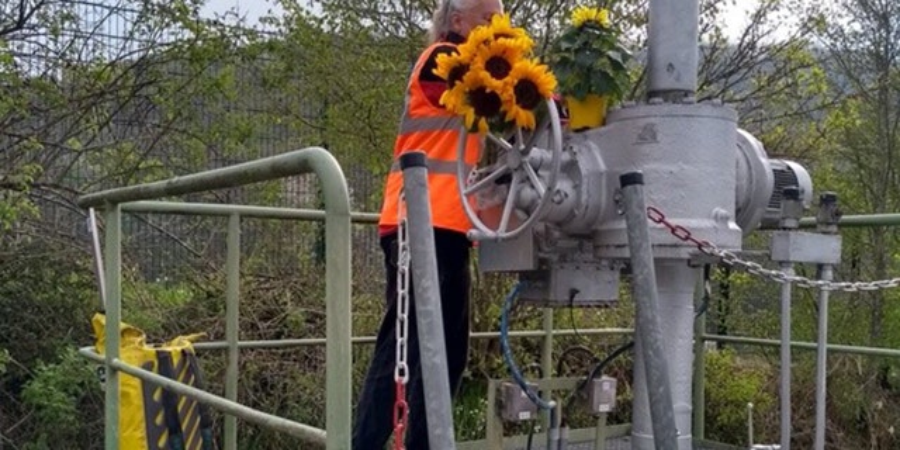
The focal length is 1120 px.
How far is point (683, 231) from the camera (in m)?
2.54
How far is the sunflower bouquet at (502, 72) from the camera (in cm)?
252.0
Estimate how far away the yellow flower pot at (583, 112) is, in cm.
272.7
